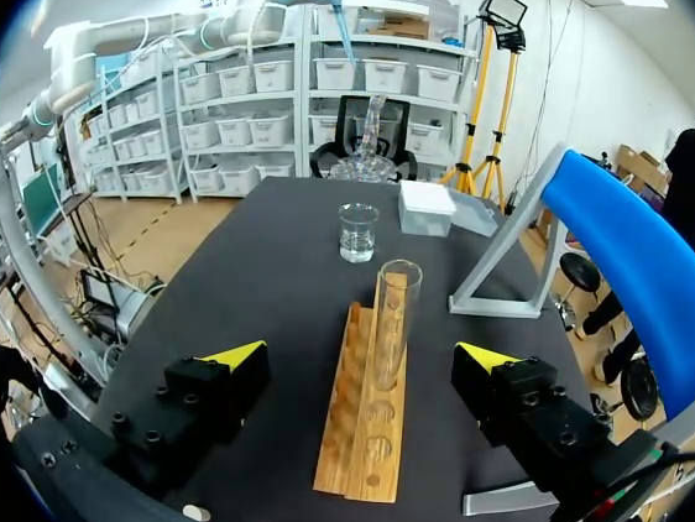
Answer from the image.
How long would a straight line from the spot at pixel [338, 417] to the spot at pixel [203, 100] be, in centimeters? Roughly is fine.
I'd say 226 centimeters.
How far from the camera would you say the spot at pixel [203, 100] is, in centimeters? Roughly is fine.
Depth: 155 centimeters.
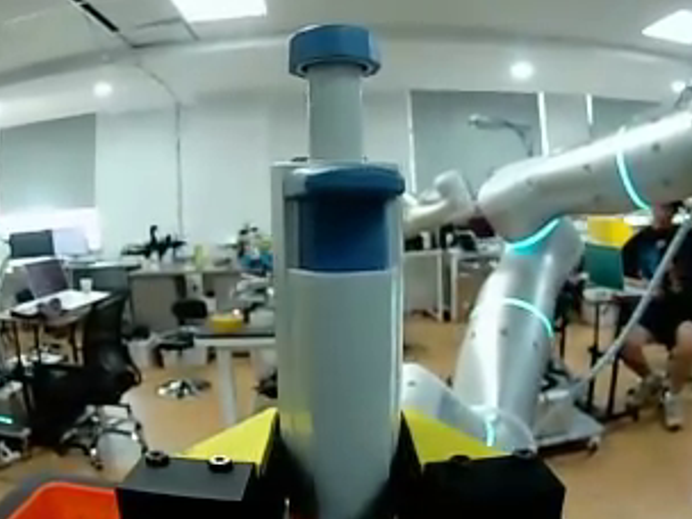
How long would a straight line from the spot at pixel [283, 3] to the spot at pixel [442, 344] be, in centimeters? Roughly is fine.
I'd say 296 centimeters.
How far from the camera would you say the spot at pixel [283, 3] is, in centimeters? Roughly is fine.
Depth: 301 centimeters.
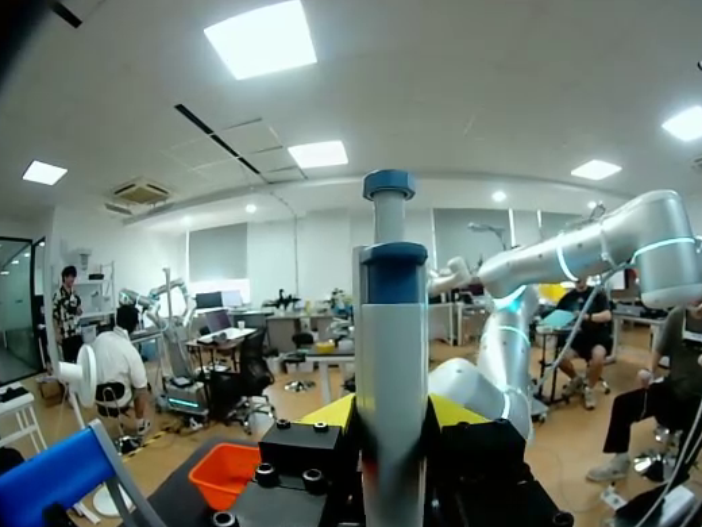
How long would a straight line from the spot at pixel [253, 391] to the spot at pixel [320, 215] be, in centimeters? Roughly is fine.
I'd say 373 centimeters.
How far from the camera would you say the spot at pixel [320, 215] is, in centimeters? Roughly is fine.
Depth: 530 centimeters.
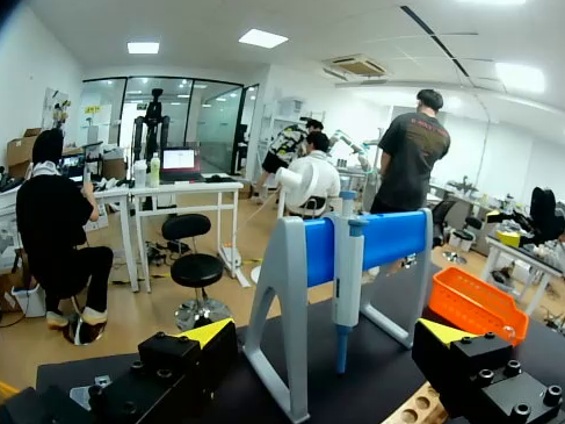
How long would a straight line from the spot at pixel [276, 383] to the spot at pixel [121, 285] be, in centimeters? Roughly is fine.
I'd say 182 centimeters.
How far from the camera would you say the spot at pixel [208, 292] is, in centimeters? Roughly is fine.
Depth: 172 centimeters.
